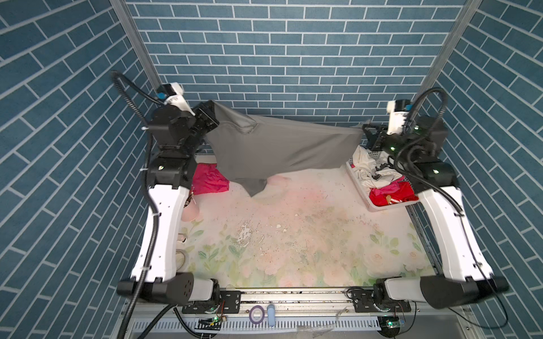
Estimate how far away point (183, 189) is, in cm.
43.8
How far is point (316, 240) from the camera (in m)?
0.912
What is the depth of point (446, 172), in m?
0.458
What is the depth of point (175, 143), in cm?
43.3
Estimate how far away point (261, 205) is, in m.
1.021
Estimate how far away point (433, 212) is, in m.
0.452
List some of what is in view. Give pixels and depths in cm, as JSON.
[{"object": "magenta garment in basket", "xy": [384, 189], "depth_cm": 101.0}]
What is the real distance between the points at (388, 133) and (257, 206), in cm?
67.0
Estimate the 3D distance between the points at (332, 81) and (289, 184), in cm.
53.3
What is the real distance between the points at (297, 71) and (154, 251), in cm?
83.2
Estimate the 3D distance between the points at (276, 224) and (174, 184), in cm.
60.6
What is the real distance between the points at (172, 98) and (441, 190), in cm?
62.8
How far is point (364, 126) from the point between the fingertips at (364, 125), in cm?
0.8
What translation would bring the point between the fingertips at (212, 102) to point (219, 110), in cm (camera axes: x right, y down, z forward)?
1.4, 1.6, 1.8
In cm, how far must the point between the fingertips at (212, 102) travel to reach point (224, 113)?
4.3
